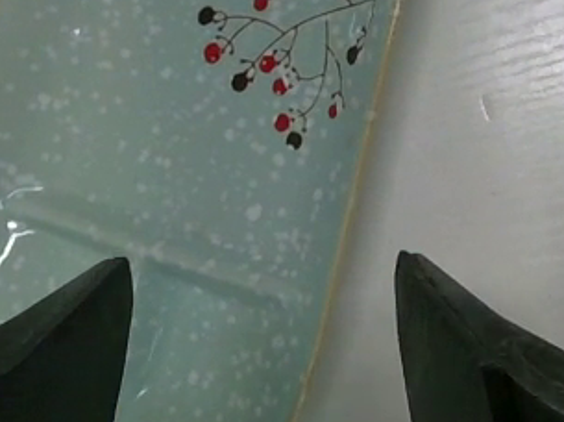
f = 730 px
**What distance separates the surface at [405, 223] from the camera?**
Its depth is about 21.2 centimetres.

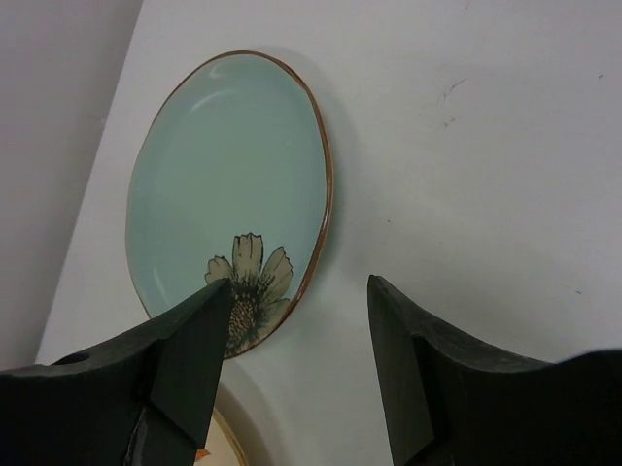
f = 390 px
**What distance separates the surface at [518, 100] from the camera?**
Its depth is about 15.1 centimetres.

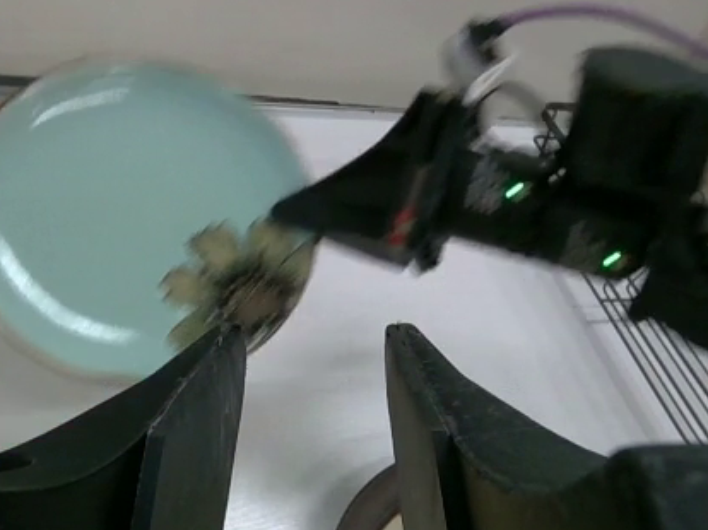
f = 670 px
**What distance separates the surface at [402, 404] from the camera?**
Its depth is about 11.1 centimetres.

